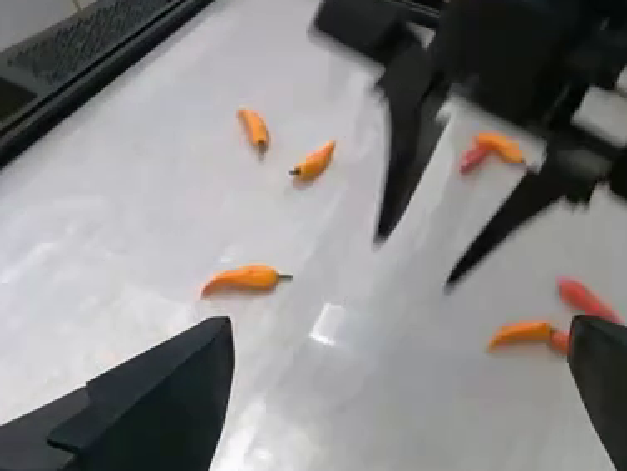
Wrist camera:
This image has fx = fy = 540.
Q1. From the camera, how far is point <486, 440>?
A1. 34.0 cm

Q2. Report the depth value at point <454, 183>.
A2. 50.0 cm

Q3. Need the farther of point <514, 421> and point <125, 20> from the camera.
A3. point <125, 20>

